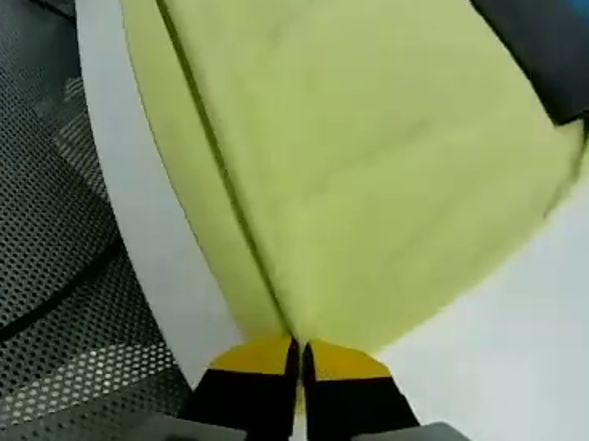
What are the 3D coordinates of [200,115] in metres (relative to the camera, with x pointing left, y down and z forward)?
(0.044, -0.048, 0.148)

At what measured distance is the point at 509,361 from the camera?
0.380ft

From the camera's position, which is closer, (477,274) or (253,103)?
(477,274)

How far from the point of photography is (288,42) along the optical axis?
0.152 meters

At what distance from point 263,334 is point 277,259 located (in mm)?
31

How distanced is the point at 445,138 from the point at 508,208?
1.68 inches

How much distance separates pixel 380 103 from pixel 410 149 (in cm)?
2.6

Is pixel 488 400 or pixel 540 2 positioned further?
pixel 540 2

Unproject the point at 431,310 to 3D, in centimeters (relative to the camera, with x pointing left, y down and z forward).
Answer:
(-5.4, 3.7, 12.3)

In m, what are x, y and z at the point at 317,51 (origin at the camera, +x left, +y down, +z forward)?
(-0.011, -0.082, 0.150)

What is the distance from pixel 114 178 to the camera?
0.482 feet

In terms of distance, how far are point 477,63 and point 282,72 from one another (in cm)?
10.3

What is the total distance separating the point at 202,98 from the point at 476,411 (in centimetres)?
18.9

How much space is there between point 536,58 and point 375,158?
12.5 cm

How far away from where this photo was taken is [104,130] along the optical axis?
15.4 centimetres

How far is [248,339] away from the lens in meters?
0.128

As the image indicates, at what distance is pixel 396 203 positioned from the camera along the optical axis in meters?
0.132

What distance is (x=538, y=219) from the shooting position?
12.6 centimetres

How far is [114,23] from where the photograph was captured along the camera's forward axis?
0.172m

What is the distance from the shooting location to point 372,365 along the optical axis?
94 mm

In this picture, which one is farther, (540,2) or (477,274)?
(540,2)
